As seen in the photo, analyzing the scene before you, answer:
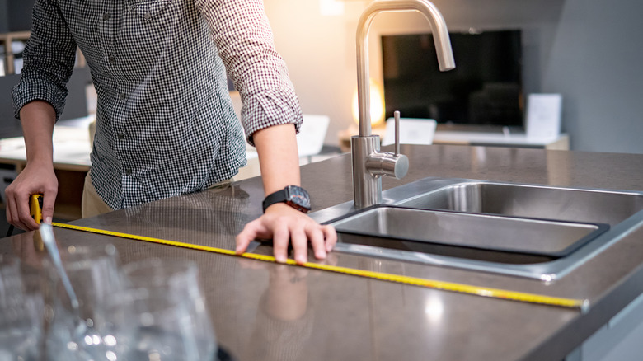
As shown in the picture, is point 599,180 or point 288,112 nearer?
point 288,112

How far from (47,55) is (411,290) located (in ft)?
3.61

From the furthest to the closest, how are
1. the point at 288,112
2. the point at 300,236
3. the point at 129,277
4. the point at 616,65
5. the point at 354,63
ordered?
1. the point at 354,63
2. the point at 616,65
3. the point at 288,112
4. the point at 300,236
5. the point at 129,277

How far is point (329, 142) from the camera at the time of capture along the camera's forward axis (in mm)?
5465

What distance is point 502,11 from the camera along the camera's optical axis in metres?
4.48

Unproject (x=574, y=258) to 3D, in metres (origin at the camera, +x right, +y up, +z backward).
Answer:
(0.31, -0.10, -0.85)

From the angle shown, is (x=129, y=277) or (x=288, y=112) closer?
(x=129, y=277)

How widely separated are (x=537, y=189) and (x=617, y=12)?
3.21 meters

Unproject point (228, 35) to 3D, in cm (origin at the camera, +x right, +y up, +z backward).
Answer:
(-16, 25, -118)

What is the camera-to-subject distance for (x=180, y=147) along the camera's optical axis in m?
1.43

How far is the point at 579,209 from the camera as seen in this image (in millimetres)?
1260

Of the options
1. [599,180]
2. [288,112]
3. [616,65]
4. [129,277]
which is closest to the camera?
[129,277]

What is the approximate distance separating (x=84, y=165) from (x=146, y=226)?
190 centimetres

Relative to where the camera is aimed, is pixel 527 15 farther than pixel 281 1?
No

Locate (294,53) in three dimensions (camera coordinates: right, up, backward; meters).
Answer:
(-0.22, 1.02, -5.55)

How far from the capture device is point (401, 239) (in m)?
0.99

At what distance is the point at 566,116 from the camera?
4367mm

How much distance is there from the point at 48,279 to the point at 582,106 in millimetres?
4198

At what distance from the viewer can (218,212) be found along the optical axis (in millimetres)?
1219

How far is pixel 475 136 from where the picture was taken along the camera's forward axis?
14.7 feet

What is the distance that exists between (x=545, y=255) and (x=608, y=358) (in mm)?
160

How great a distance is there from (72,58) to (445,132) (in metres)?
3.46

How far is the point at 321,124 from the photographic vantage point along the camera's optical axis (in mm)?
4402
